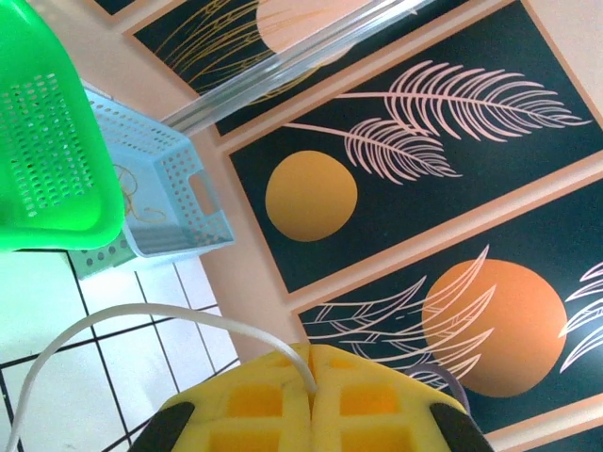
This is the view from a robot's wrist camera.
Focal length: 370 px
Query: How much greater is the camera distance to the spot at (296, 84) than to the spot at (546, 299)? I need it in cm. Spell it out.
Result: Thirteen centimetres
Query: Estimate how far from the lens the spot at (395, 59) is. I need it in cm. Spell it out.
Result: Seventy centimetres
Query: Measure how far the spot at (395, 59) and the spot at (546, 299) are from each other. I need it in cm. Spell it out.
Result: Fifty centimetres
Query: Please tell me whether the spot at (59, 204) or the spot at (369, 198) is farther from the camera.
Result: The spot at (369, 198)
